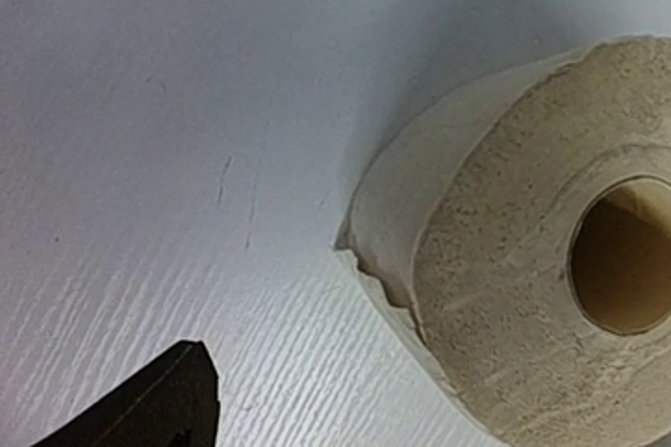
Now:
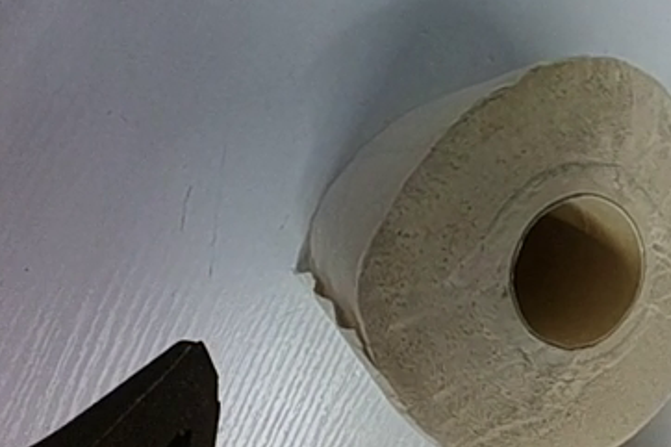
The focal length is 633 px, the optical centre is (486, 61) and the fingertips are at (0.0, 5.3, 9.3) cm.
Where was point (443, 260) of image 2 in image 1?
[501, 239]
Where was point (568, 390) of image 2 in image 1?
[618, 377]
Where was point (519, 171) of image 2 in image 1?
[581, 151]
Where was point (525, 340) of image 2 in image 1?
[579, 324]
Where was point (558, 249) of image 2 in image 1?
[613, 232]
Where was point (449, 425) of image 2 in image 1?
[498, 410]
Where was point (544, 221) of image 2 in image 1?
[601, 203]
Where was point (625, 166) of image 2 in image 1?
out of view
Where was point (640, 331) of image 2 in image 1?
out of view
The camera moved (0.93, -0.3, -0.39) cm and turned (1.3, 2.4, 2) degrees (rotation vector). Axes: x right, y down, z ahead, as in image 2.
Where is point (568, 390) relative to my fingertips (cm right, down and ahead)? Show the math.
Same point in image 1: (618, 377)
Lens distortion: too large to triangulate
Depth by eye: about 14.9 cm
Right of the camera: about 2.1 cm
Down from the camera: about 8.6 cm
Offset = (right, down, depth) - fingertips = (2.1, 8.6, 14.9) - (0.0, 5.3, 9.3) = (2.1, 3.3, 5.6) cm
Would closing now pinch that exact spot? no
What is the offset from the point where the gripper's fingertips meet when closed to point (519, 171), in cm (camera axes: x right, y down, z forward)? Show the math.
Same point in image 1: (581, 151)
Lens distortion: small
Corrected for the turn = (581, 151) rotated by (-1.3, -2.4, -2) degrees = (558, 162)
Shift in x = 558 - 519 = 39 px
Pixels from centre = 558 - 486 = 72 px
Depth = (focal length * move right - pixels from centre * move ahead) / shift = (633 * 0.93 - 72 * (-0.39)) / 39 = (588.69 - (-28.08)) / 39 = 616.77 / 39 = 15.8 cm
Right of the camera = (x - centre x) * depth / focal length = (519 - 486) * 15.8 / 633 = 0.8 cm
Down from the camera = (y - centre y) * depth / focal length = (171 - 61) * 15.8 / 633 = 2.7 cm
Offset = (right, down, depth) - fingertips = (0.8, 2.7, 15.8) - (0.0, 5.3, 9.3) = (0.8, -2.6, 6.5) cm
Would closing now pinch that exact spot? no
